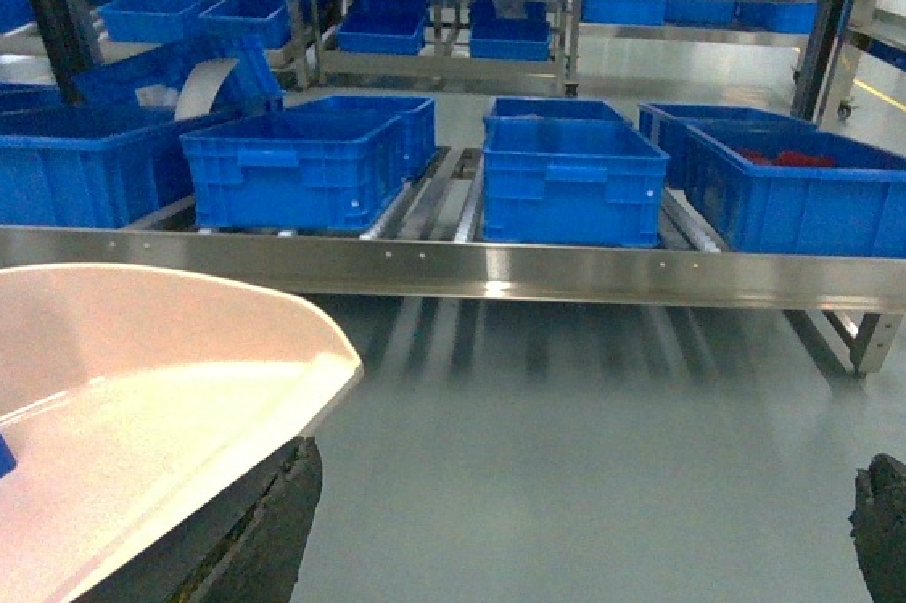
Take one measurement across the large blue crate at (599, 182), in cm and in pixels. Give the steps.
Real span ≈ 30.0 cm
Edges: (485, 179), (662, 185)
Apparent span = √((662 - 485)² + (185 - 179)²) = 177 px
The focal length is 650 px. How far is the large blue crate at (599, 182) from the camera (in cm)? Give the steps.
Depth = focal length · real span / apparent span = 650 · 30.0 / 177 = 110.2 cm
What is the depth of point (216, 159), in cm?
111.8
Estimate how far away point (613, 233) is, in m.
1.14
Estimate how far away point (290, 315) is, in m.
0.29
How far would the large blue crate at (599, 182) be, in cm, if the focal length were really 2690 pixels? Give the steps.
Depth = focal length · real span / apparent span = 2690 · 30.0 / 177 = 455.9 cm
